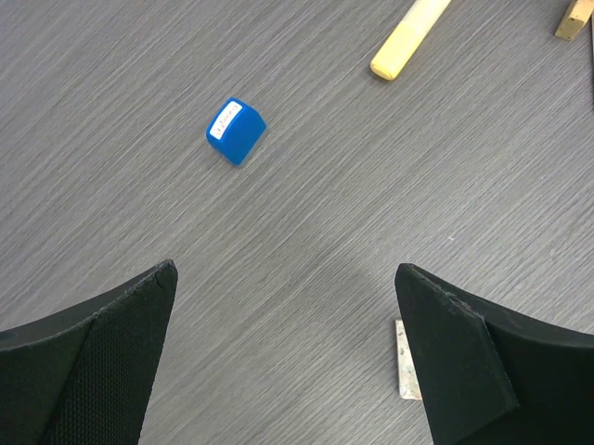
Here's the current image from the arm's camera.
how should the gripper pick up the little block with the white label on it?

open wide, line up with two opposite sides, then squeeze gently

So how far is the blue cube at pixel (234, 130) from the table at pixel (371, 185)? [metres] Tell me briefly.

Around 0.114 m.

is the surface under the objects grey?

yes, it's a grey surface with a streaky grain.

how far away is the spot at (520, 45) from the camera in this shot
[metres] Tell me briefly.

Looks like 0.284 m.

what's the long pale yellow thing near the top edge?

a stick-like block

